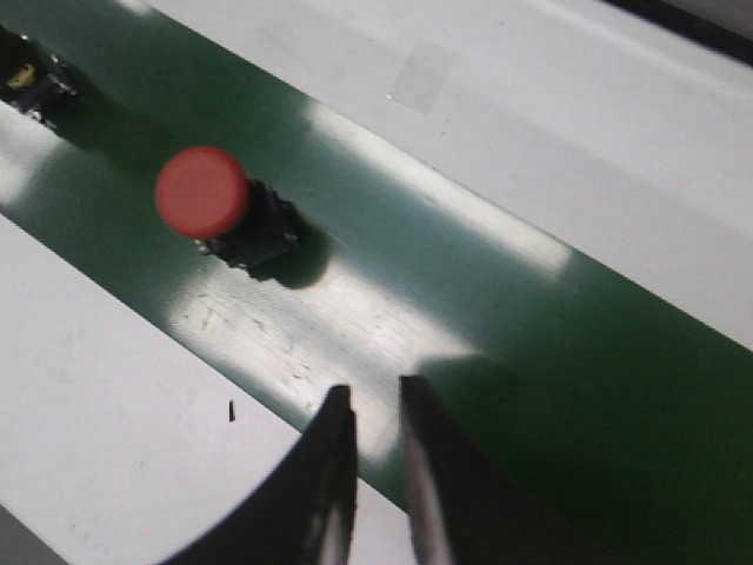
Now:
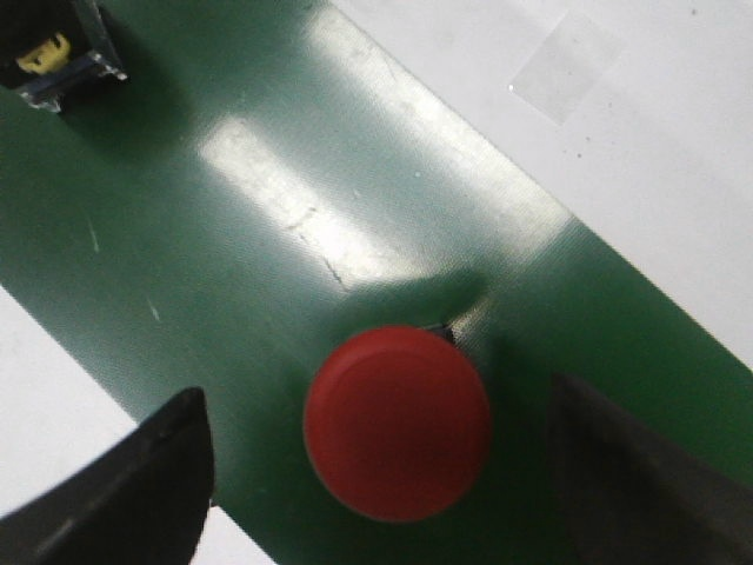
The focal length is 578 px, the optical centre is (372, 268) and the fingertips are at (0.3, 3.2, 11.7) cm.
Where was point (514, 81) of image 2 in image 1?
[390, 92]
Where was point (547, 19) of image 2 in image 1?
[404, 48]
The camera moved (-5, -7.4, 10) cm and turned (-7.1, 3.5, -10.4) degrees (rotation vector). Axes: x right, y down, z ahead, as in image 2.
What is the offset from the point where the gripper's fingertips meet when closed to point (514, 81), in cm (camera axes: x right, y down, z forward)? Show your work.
Match in image 1: (390, 92)
Lens distortion: small
Without the rotation = (390, 92) rotated by (7.1, -3.5, 10.4) degrees = (394, 14)
Shift in x = 394 − 514 = -120 px
Pixels from centre = 394 − 372 = 22 px
Depth = (focal length × move right − pixels from centre × move ahead) / shift = (578 × (-5) − 22 × 10) / (-120) = (-2890 − 220) / (-120) = -3110 / (-120) = 25.9 cm
Right of the camera = (x − centre x) × depth / focal length = (514 − 372) × 25.9 / 578 = 6.4 cm
Down from the camera = (y − centre y) × depth / focal length = (81 − 268) × 25.9 / 578 = -8.4 cm
From the fingertips = (right, down, depth) − fingertips = (6.4, -8.4, 25.9) − (0.3, 3.2, 11.7) = (6.1, -11.6, 14.2) cm
Between the fingers? no
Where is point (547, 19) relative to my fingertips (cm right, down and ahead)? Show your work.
Match in image 1: (404, 48)
Lens distortion: small
Without the rotation = (404, 48) rotated by (7.1, -3.5, 10.4) degrees = (418, -30)
Shift in x = 418 − 547 = -129 px
Pixels from centre = 418 − 372 = 46 px
Depth = (focal length × move right − pixels from centre × move ahead) / shift = (578 × (-5) − 46 × 10) / (-129) = (-2890 − 460) / (-129) = -3350 / (-129) = 26.0 cm
Right of the camera = (x − centre x) × depth / focal length = (547 − 372) × 26.0 / 578 = 7.9 cm
Down from the camera = (y − centre y) × depth / focal length = (19 − 268) × 26.0 / 578 = -11.2 cm
From the fingertips = (right, down, depth) − fingertips = (7.9, -11.2, 26.0) − (0.3, 3.2, 11.7) = (7.6, -14.4, 14.3) cm
Between the fingers? no
